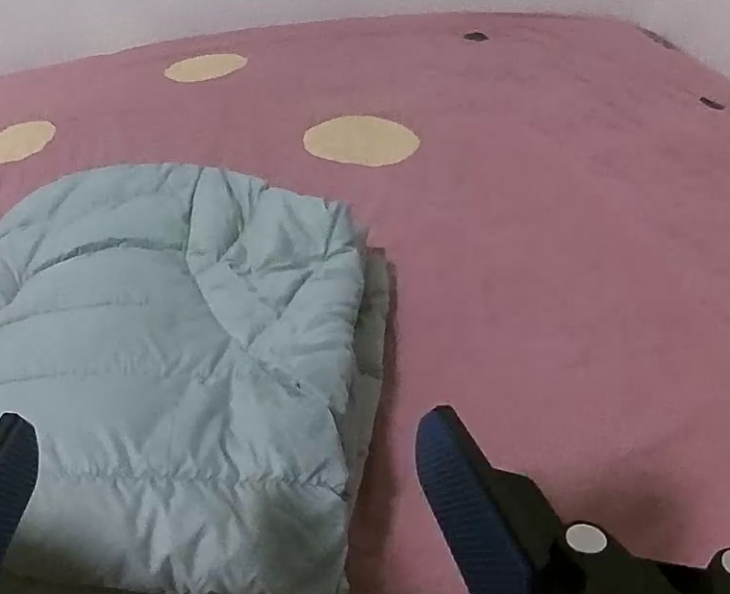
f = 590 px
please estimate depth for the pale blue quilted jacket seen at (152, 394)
Approximately 9 in
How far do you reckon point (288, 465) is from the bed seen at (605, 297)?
Approximately 10 in
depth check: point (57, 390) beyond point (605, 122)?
No
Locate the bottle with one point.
I'd need a view that shows the bottle, and this one doesn't.
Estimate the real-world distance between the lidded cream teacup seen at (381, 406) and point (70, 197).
I don't see the lidded cream teacup anywhere in the frame.
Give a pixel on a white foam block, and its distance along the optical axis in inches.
I'd need a view that shows the white foam block, and this one doesn't.
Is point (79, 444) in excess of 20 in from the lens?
No
